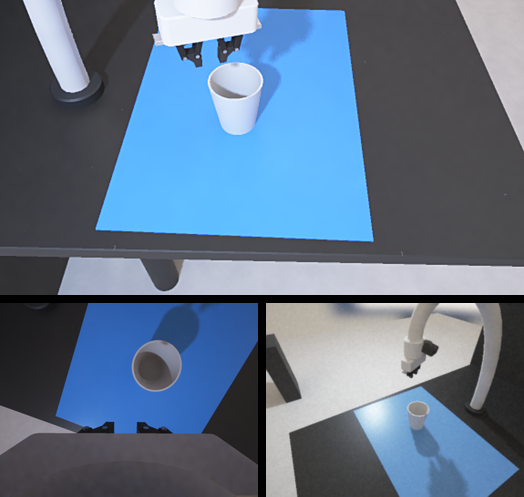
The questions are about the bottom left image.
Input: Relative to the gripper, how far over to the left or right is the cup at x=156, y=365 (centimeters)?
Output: Right 7.5 centimeters
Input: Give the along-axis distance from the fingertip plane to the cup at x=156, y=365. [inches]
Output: About 7.5 inches
